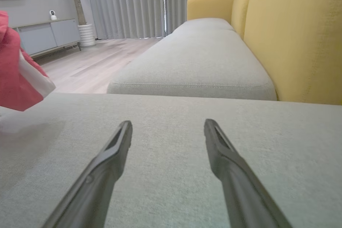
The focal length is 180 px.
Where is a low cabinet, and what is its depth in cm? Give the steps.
Pixel: (48, 35)
Opposite edges: (44, 22), (50, 51)
Apparent size = √((50 - 44)² + (51 - 22)²) = 30 px
Real size ≈ 35.8 cm
Depth = focal length × real size / apparent size = 180 × 35.8 / 30 = 214.8 cm
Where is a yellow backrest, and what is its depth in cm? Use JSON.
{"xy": [318, 35], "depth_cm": 38.4}
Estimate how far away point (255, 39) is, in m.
0.903
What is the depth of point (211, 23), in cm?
185.1
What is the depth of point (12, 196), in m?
0.191
